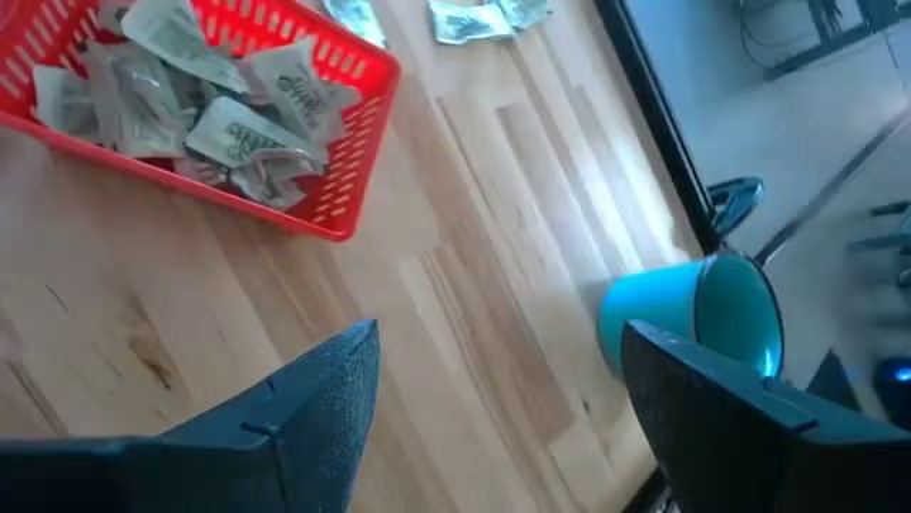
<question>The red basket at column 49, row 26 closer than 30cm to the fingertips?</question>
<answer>Yes</answer>
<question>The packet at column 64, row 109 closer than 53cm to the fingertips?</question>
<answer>Yes</answer>
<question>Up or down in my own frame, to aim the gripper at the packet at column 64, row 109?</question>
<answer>Up</answer>
